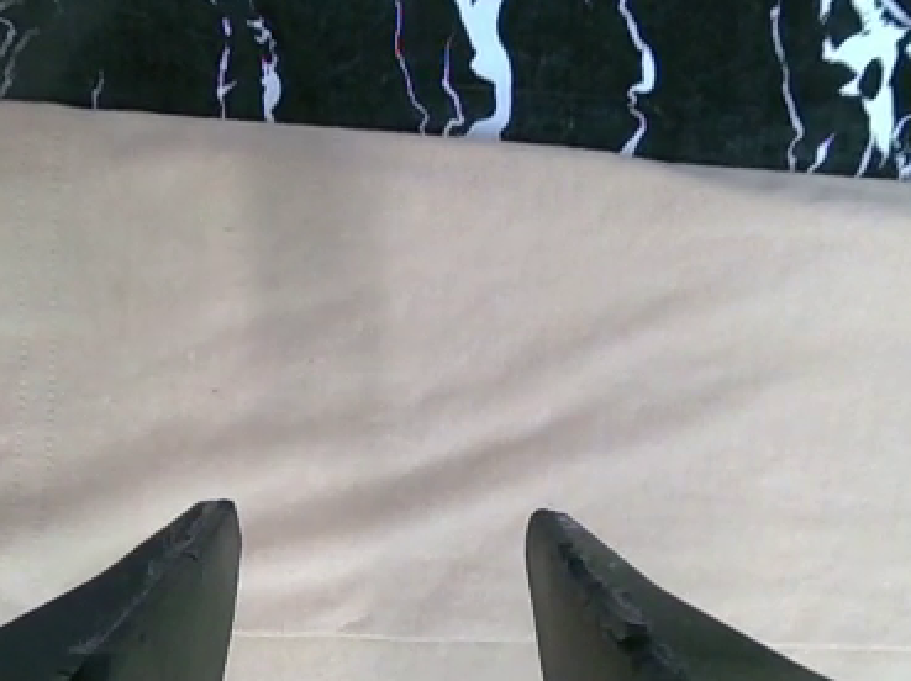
Is the tan cloth @ 870,418 positioned less than 7 centimetres from the arm's fingertips?

no

